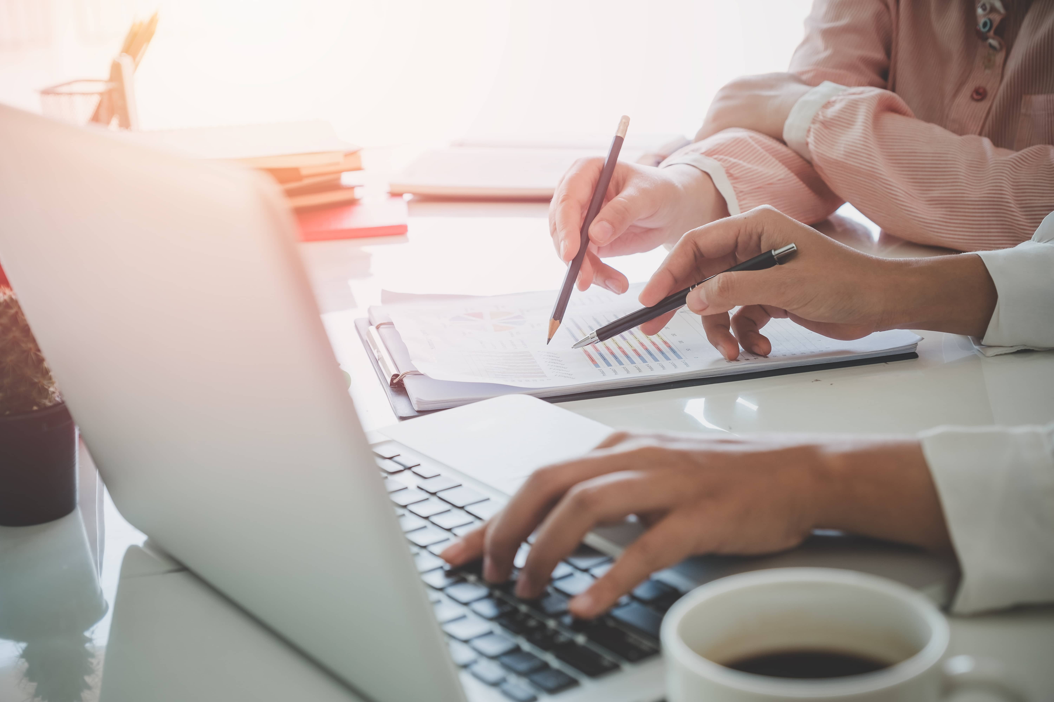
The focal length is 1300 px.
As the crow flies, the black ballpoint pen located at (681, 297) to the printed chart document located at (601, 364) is 5.8 cm.
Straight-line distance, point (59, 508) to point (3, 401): 5.5 cm.
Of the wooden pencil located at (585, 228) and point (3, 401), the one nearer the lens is point (3, 401).
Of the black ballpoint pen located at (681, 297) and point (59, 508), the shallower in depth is point (59, 508).
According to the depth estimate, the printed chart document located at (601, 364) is 72.3 cm from the camera.
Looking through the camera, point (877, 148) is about 88.8 cm away.
